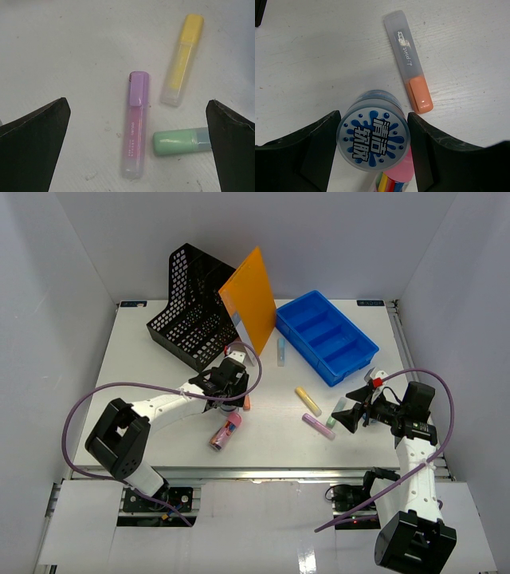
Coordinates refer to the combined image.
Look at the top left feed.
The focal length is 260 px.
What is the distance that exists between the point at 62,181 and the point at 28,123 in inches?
8.04

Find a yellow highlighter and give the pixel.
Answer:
(181,56)

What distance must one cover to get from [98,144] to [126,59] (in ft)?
0.36

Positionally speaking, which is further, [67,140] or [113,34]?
[113,34]

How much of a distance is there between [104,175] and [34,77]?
0.16m

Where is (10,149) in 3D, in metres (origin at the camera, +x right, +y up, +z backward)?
(-0.040, -0.018, -0.093)

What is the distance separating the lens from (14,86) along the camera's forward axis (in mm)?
344

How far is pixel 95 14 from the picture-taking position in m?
0.36

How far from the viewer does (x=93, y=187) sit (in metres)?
0.28

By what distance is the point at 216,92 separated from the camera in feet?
0.96

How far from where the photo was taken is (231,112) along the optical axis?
12.0 cm

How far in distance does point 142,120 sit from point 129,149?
0.109 ft

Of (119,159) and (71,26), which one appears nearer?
(119,159)

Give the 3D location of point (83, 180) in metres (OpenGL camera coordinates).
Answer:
(-0.047, -0.090, -0.289)

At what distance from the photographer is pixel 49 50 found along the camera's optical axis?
13.89 inches

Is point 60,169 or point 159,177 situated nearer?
point 159,177

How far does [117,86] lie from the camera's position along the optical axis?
12.49 inches

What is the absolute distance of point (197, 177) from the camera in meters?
0.27

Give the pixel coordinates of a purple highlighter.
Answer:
(136,123)
